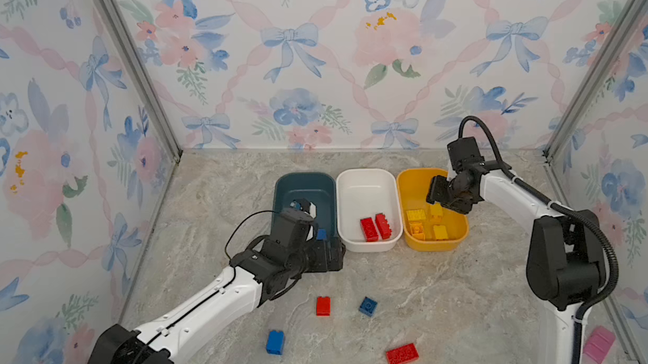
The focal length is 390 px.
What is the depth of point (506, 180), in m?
0.709
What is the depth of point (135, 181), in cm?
105.7
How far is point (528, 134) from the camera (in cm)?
123.3
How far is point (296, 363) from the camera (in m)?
0.837
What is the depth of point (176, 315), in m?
0.487
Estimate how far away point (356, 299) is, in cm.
92.9
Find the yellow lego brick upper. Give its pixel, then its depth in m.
(416, 217), 1.054 m
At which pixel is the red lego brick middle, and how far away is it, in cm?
(386, 231), 102.4 cm
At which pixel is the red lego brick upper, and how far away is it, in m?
(371, 235), 1.023 m
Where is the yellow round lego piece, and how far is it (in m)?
(416, 228), 1.006 m
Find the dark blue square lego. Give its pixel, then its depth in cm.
(368, 305), 89.9 cm
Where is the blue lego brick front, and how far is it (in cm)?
(275, 339), 85.3 cm
